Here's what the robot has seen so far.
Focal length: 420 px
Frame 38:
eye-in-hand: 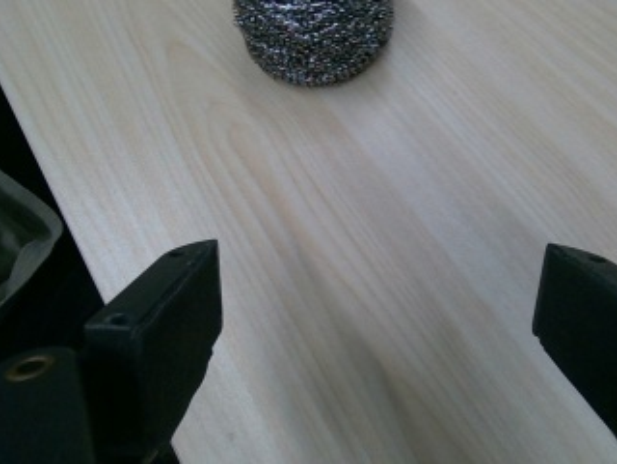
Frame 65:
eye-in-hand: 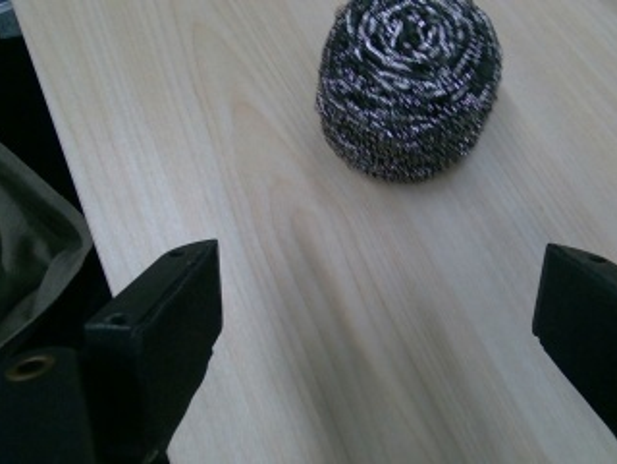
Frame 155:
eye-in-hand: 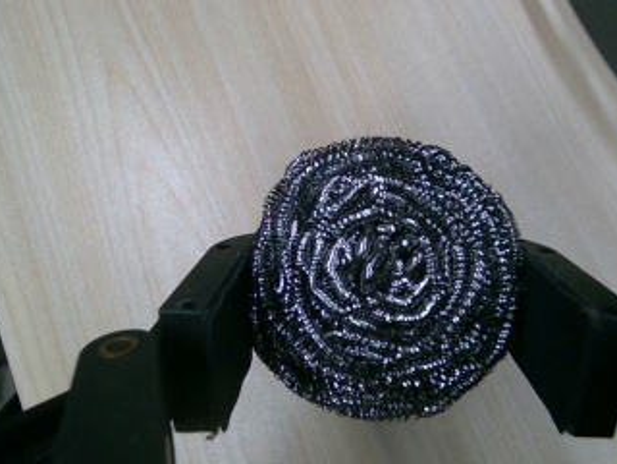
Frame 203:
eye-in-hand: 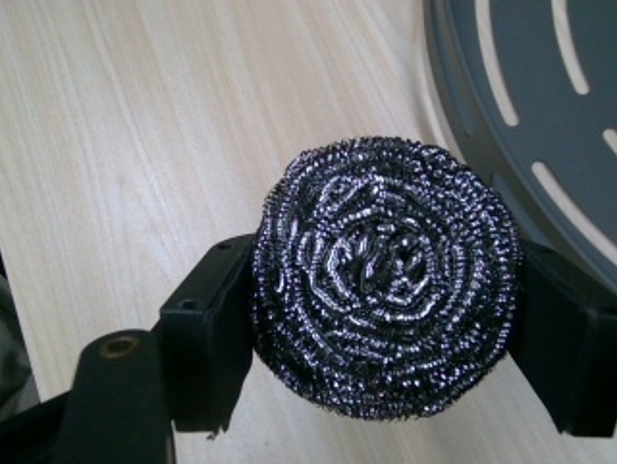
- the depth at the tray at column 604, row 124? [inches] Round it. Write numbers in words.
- eight inches
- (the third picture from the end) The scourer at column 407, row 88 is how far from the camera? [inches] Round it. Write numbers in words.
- five inches
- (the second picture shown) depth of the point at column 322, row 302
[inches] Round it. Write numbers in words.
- six inches
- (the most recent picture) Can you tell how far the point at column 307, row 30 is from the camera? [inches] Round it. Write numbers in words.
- nine inches
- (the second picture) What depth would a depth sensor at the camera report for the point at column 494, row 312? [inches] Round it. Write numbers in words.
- five inches
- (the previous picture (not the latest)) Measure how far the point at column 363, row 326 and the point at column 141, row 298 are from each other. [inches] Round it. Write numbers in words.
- four inches
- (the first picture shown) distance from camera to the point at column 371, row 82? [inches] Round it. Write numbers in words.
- six inches
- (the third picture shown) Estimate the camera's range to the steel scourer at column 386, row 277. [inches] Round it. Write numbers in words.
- three inches
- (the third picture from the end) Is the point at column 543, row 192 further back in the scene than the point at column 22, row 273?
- no
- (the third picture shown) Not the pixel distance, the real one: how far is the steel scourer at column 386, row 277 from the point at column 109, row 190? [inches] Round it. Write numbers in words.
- five inches
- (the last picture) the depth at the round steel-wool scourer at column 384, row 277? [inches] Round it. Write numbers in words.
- three inches
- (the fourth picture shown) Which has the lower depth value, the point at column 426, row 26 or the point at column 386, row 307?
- the point at column 386, row 307
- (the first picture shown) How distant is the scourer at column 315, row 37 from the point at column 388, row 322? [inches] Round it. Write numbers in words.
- four inches
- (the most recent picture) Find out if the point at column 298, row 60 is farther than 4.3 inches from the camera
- yes
